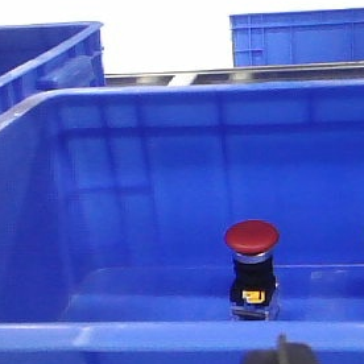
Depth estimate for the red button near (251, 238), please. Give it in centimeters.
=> roughly 45.5 cm
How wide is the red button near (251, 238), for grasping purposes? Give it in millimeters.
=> roughly 38 mm
